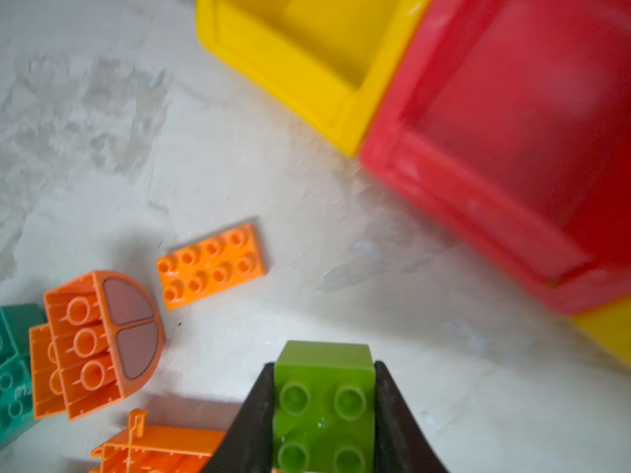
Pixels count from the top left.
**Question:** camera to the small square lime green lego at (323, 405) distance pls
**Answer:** Maybe 79 mm.

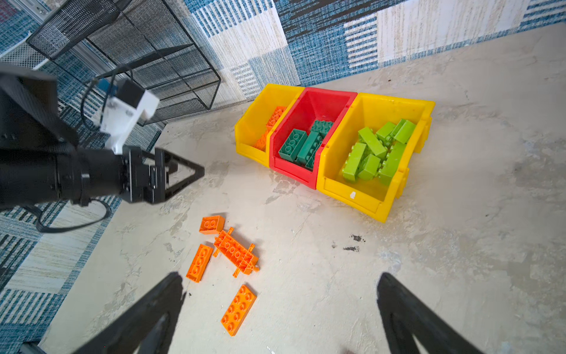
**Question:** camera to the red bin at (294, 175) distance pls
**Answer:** Maybe 391 mm.

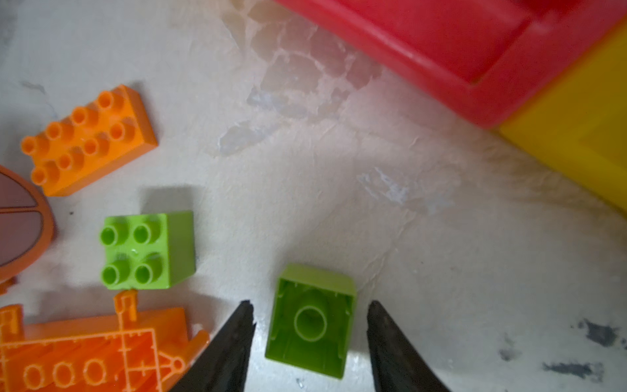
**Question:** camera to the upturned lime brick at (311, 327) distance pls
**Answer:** Maybe 94 mm.

